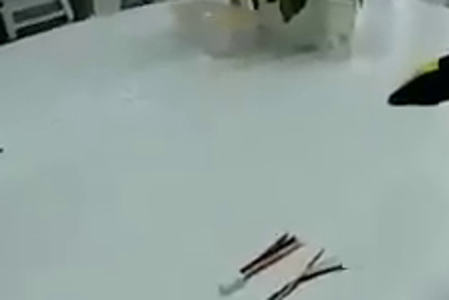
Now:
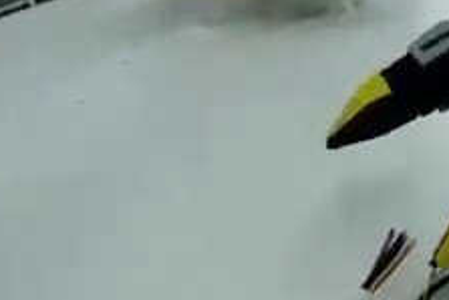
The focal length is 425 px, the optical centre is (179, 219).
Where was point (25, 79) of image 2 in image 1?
[42, 97]
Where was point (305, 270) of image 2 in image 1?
[205, 256]
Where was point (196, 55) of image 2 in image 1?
[184, 86]
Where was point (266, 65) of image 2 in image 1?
[239, 97]
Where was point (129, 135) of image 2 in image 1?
[110, 151]
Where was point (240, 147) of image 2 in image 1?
[190, 165]
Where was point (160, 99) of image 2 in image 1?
[142, 123]
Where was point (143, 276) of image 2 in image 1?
[92, 250]
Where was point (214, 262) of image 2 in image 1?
[142, 245]
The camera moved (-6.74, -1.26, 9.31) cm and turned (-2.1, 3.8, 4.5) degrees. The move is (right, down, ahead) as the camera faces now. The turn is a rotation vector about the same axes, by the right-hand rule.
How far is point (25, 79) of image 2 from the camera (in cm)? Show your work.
Same point in image 1: (42, 97)
Lens distortion: too large to triangulate
Depth by eye ≈ 48.3 cm
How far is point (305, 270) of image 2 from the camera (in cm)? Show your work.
Same point in image 1: (205, 256)
Lens distortion: too large to triangulate
Depth by eye ≈ 22.0 cm
